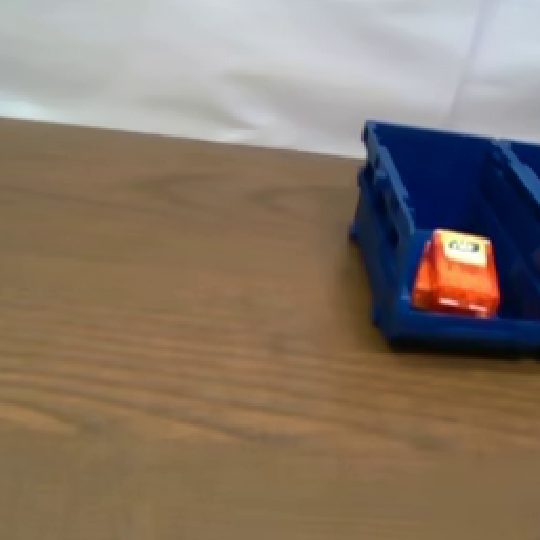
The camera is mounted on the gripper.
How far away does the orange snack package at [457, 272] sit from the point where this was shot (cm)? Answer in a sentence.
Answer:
The orange snack package at [457, 272] sits about 39.1 centimeters away.
